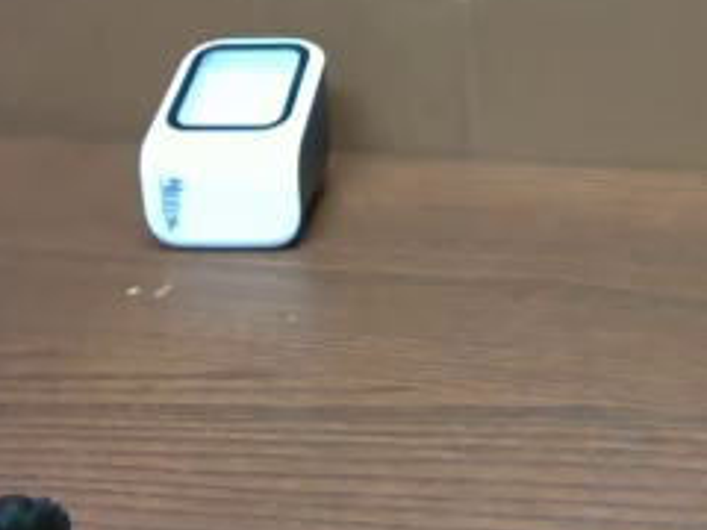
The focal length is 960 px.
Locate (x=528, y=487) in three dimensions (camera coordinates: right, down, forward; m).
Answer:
(0.067, 0.084, 0.362)

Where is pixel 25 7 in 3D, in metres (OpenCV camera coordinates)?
(-0.230, -0.185, 0.722)

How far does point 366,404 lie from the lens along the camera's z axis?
41.9 cm

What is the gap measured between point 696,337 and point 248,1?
0.38 meters

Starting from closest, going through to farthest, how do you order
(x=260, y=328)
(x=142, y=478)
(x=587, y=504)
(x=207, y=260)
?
(x=587, y=504) → (x=142, y=478) → (x=260, y=328) → (x=207, y=260)

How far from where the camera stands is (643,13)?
554mm

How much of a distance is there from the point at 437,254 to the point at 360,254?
0.140 ft

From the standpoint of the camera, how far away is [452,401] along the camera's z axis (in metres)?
0.41

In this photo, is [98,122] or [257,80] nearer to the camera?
[257,80]

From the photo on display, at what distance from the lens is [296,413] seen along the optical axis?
422mm

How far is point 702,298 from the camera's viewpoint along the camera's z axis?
458 millimetres

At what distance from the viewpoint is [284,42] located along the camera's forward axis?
59.7 cm

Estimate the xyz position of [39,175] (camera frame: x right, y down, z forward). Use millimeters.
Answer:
(-207, -62, 691)

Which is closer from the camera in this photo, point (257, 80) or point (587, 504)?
point (587, 504)

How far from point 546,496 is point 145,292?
0.843 feet

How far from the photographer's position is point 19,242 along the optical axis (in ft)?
1.96

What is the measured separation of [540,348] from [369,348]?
8.0 centimetres

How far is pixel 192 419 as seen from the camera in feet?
1.40

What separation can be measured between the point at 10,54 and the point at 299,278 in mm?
355

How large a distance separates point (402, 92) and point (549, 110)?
3.96 inches

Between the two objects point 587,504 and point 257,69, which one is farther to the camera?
point 257,69

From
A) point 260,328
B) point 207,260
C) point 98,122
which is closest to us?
point 260,328

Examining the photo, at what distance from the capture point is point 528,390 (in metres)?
0.41
